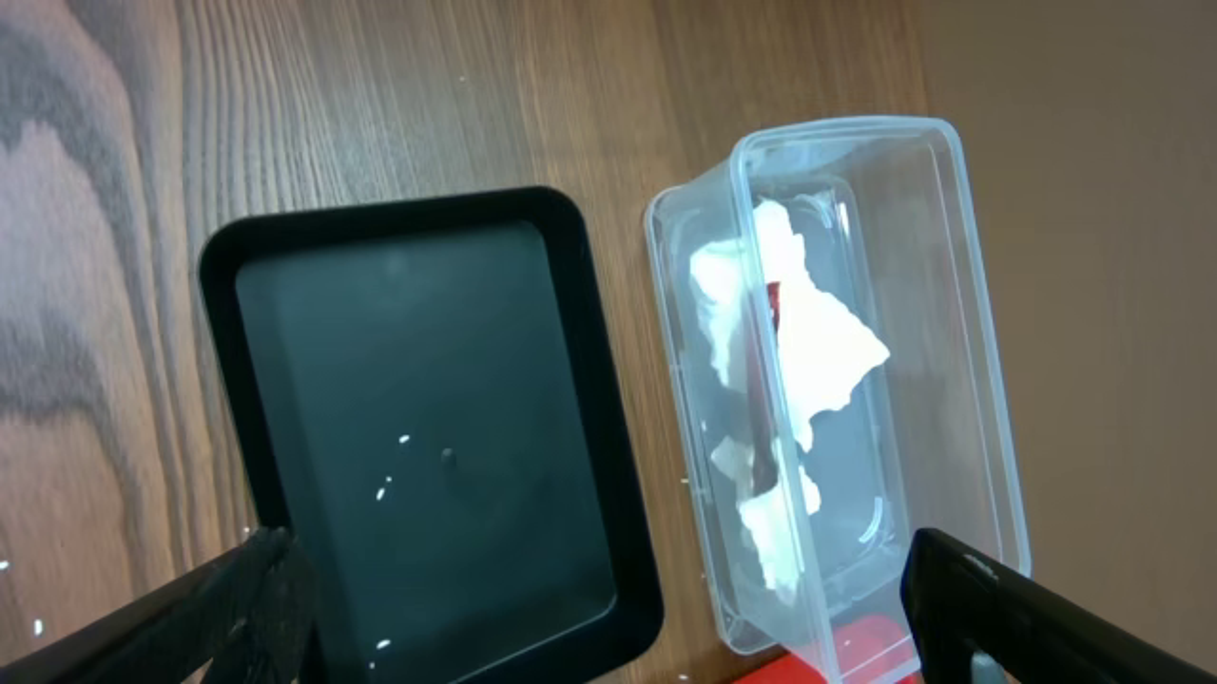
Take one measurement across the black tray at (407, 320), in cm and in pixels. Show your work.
Physical size: about 19.9 cm
Edges: (250, 484), (620, 406)
Size in pixels = sqrt((620 - 250)^2 + (484 - 406)^2) = 378 px
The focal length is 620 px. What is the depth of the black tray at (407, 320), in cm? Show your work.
Distance from the camera = focal length * physical size / size in pixels = 620 * 19.9 / 378 = 32.6 cm
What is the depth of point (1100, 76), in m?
0.430
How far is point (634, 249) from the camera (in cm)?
40.6
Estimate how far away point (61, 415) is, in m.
0.274
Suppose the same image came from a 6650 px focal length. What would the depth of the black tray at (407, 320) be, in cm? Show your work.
Distance from the camera = focal length * physical size / size in pixels = 6650 * 19.9 / 378 = 350.1 cm
